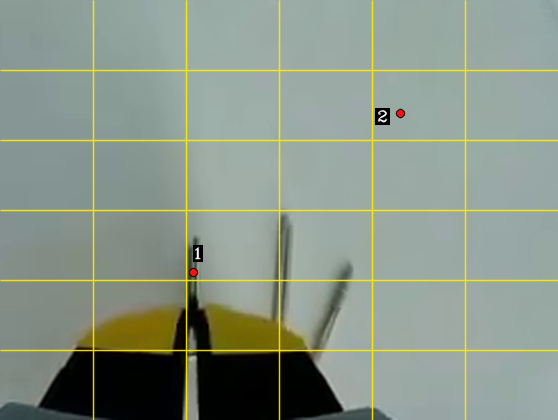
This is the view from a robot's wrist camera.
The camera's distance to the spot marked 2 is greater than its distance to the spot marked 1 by 1.6 inches.
